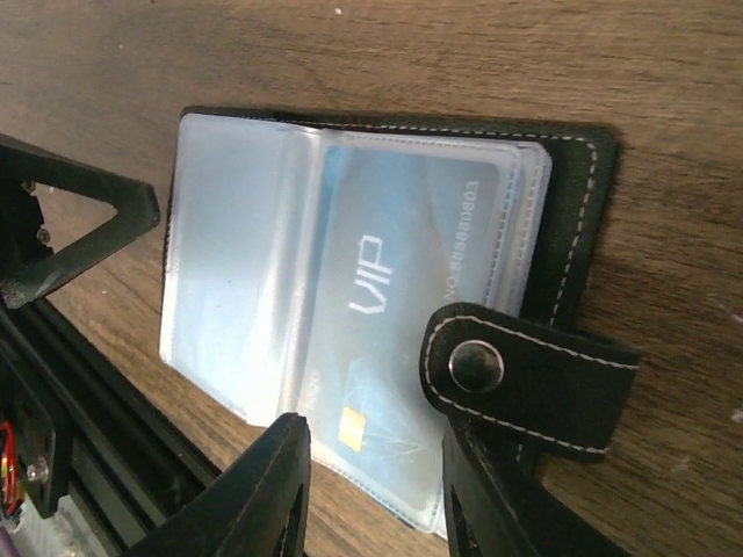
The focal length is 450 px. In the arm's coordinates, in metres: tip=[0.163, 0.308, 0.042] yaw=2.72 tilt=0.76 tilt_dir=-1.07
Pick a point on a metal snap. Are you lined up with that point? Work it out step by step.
Metal snap: at (476, 366)
Where the gripper would land, going straight down: (423, 418)
Gap right in the picture ≈ 0.020 m
Gap up in the picture ≈ 0.018 m
Picture right, in the arm's axes = (cos(yaw), sin(yaw)) = (cos(2.72), sin(2.72)) = (-0.912, 0.409)
Picture up, in the arm's axes = (-sin(yaw), cos(yaw)) = (-0.409, -0.912)
Move = gap right · picture right + gap up · picture up = 0.020 · (-0.912, 0.409) + 0.018 · (-0.409, -0.912) = (-0.026, -0.008) m
Target = tip + move = (0.163, 0.308) + (-0.026, -0.008) = (0.137, 0.300) m
Distance to move = √((-0.026)² + (-0.008)²) = 0.027 m
Lined up (within 0.02 m)? 0.027 ≥ 0.02, so no
